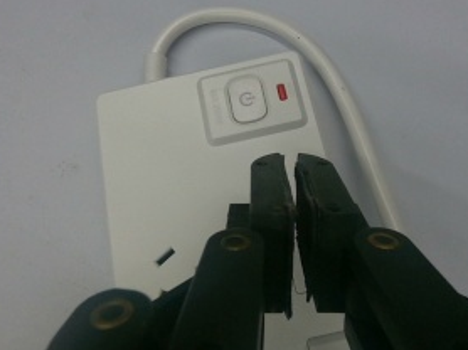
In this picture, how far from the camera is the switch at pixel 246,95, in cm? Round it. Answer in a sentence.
The switch at pixel 246,95 sits 14 cm from the camera.

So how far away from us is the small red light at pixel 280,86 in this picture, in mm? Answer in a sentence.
The distance between the lens and the small red light at pixel 280,86 is 140 mm.

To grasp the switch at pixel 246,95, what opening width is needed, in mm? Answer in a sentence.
The switch at pixel 246,95 is approximately 13 mm in width.

